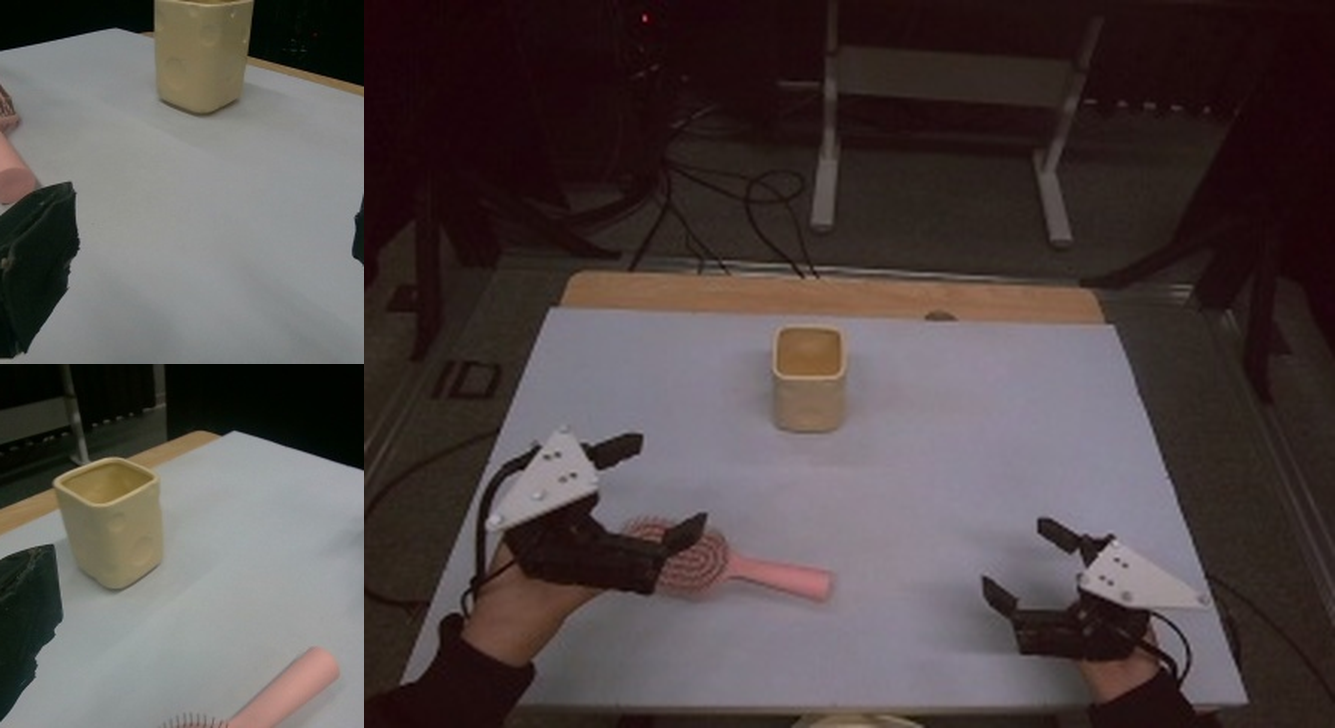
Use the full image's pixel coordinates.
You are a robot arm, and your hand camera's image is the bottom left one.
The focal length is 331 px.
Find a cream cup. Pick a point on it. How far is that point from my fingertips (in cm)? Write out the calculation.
Where the fingertips would meet: at (219, 568), depth ≈ 11.4 cm
Cream cup: at (111, 521), depth ≈ 29.0 cm
Forward = object depth - fingertip depth = 29.0 - 11.4 = 17.6 cm
Right of the fingertips ≈ -8.0 cm
Down from the fingertips ≈ -3.0 cm
Straight-line distance = √(forward² + right² + down²) = √(17.6² + (-8.0)² + (-3.0)²) = 19.6 cm
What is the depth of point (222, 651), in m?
0.297
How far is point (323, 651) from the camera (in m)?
0.264
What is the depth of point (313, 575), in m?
0.372
